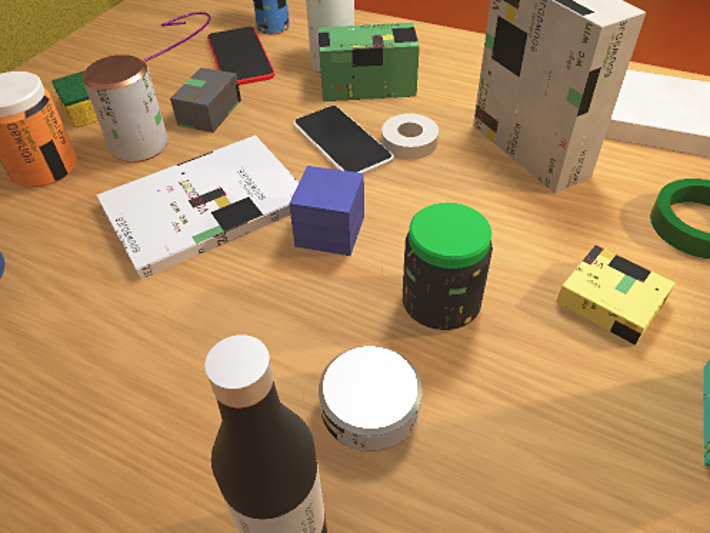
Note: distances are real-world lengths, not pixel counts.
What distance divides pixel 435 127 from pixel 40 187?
488 mm

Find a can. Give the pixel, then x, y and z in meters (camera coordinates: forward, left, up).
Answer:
[370,397], at (0.498, -0.013, -0.106)

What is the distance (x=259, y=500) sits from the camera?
0.337m

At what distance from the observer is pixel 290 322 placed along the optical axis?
1.953 feet

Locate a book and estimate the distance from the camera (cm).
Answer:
[199, 205], 69.0 cm

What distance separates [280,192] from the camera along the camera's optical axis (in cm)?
70.2

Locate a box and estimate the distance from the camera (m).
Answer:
(615, 293), 0.578 m

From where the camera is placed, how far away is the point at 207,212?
0.681 metres

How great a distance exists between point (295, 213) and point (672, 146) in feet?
1.558

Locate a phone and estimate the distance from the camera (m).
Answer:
[240, 55], 0.932 m

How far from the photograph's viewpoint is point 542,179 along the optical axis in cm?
72.3

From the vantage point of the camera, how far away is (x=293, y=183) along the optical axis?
0.711 meters

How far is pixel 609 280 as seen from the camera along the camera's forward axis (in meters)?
0.588

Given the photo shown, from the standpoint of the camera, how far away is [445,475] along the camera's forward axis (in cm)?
48.9

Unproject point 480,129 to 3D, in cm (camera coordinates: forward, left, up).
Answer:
(79.3, -16.1, 17.5)

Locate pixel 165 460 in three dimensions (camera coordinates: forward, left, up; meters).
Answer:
(0.502, 0.155, -0.158)
